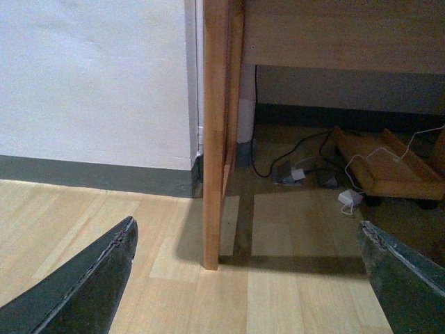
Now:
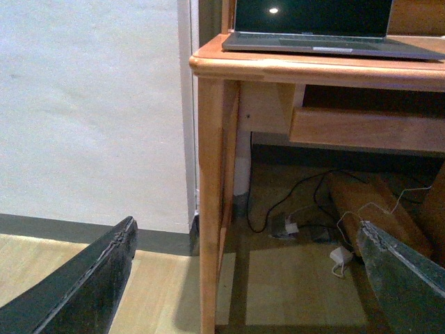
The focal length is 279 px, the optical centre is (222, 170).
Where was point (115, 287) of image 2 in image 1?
on the gripper
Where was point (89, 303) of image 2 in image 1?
on the gripper
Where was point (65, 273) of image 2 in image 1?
on the gripper
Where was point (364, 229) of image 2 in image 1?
on the gripper
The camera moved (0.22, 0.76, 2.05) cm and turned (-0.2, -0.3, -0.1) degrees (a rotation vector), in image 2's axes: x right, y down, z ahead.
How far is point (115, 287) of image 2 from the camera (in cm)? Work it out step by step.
In image 1: it moves with the camera, so can't triangulate
Estimated depth ~ 8.5 cm
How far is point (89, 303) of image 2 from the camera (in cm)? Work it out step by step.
In image 1: it moves with the camera, so can't triangulate
Estimated depth ~ 7.2 cm
